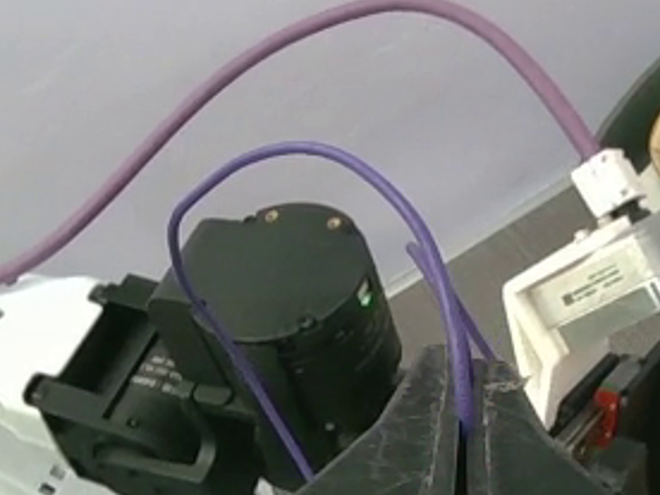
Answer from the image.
**Which lies at a shorter distance from the camera: the point at [417, 316] or the point at [247, 264]?**
the point at [247, 264]

**Which lies at a shorter distance from the camera: the point at [515, 111] or the point at [209, 295]?**
the point at [209, 295]

**Which lies at a shorter distance from the camera: the point at [182, 331] or the point at [118, 371]?**
the point at [182, 331]

